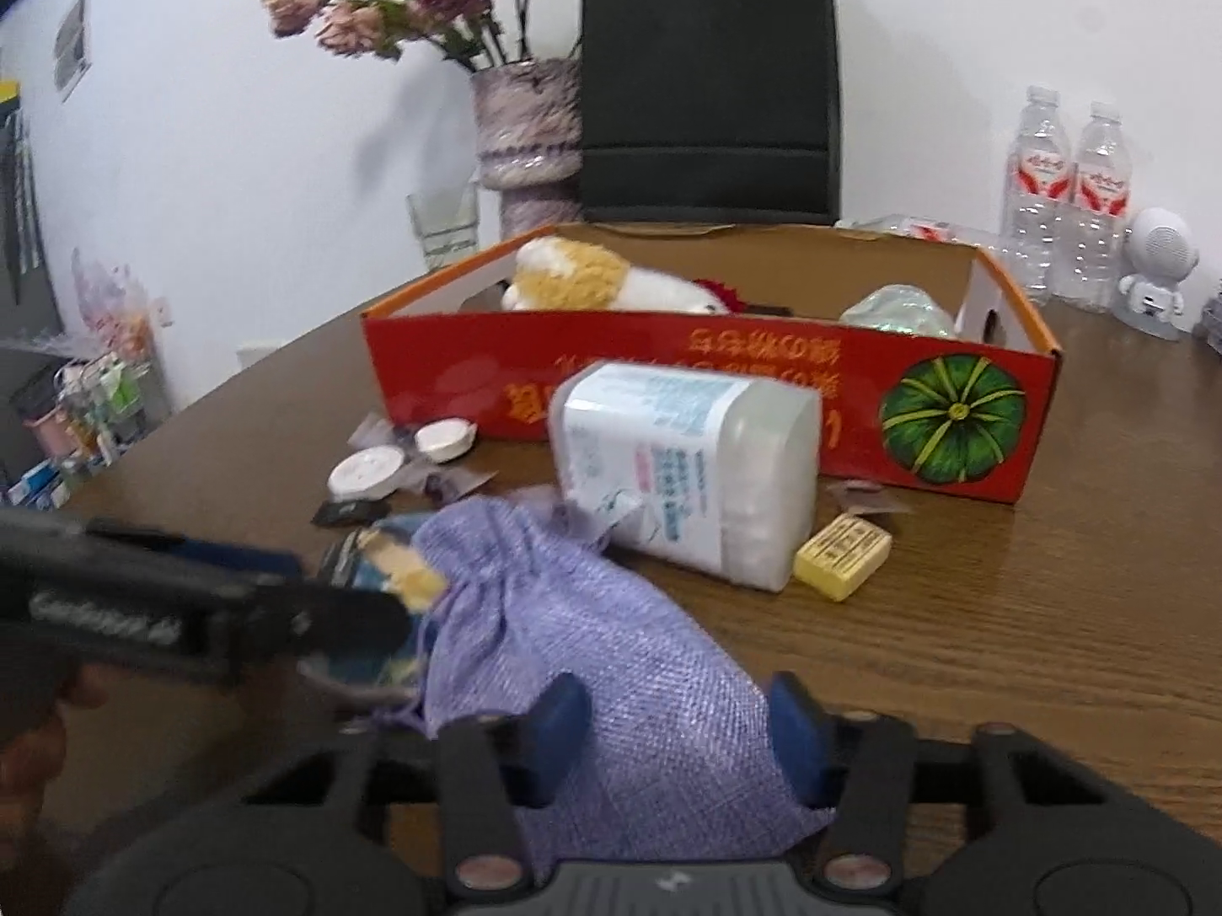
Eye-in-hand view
Input: Teleop here, how wide is the white plastic jar so I can set the jaws (cm)? Answer in JSON.
Output: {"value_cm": 9.3}
Input: Would you mind estimating how wide the small yellow box seen at (844,557) is (cm)? Answer in JSON.
Output: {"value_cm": 2.5}
Input: need distance the white plastic jar seen at (692,473) to the black chair seen at (709,93)
Measure in cm. Answer in JSON.
Output: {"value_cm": 50.2}
Input: Is the black chair or the white plastic jar the nearer one? Answer in JSON.
Output: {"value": "white plastic jar"}
Input: I need to know which is nearer the camera, the purple cloth pouch or the red cardboard box seen at (478,361). Answer in JSON.
Output: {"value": "purple cloth pouch"}
Input: How far does the yellow plush toy lie from the point of view of this shot (cm)? Answer in JSON.
Output: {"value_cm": 29.5}
